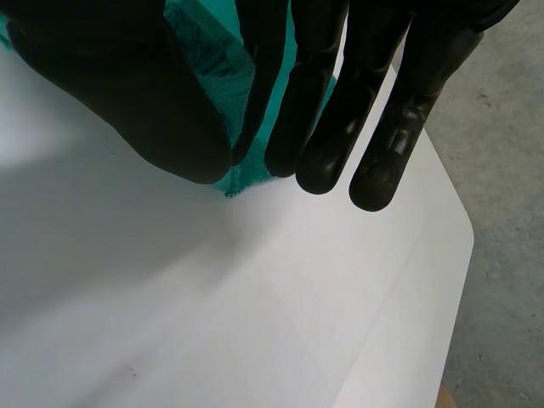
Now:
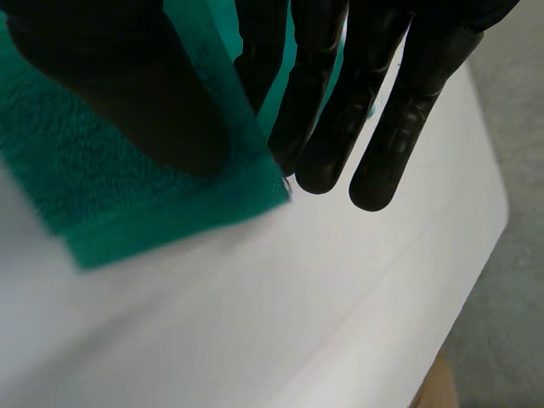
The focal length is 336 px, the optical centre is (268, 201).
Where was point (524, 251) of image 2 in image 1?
[494, 264]
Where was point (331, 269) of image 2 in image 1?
[328, 321]
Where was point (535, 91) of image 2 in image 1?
[473, 120]
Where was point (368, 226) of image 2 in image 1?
[355, 270]
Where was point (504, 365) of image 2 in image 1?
[499, 379]
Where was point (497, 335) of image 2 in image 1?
[486, 349]
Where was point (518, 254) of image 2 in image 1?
[490, 268]
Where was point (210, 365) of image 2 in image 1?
out of view
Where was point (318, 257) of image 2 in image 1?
[315, 312]
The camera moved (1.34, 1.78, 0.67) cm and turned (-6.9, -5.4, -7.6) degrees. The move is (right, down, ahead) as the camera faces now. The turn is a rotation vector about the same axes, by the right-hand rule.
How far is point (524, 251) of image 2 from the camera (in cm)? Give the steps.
Same point in image 1: (494, 264)
Lens distortion: small
With the camera's turn undone = (494, 264) rotated by (6.9, 5.4, 7.6) degrees = (529, 259)
Shift in y = 259 - 251 = 8 px, too small to triangulate
Estimated depth ≈ 64.2 cm
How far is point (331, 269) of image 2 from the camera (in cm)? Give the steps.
Same point in image 1: (328, 321)
Lens distortion: small
With the camera's turn undone = (328, 321) rotated by (6.9, 5.4, 7.6) degrees = (345, 288)
Shift in y = 288 - 269 = 19 px
Pixels from centre = 288 - 201 = 87 px
Depth = (focal length · move down - pixels from centre · move ahead) / shift = (336 · 1.78 - 87 · 0.67) / 19 = (598.08 - 58.29) / 19 = 539.79 / 19 = 28.4 cm
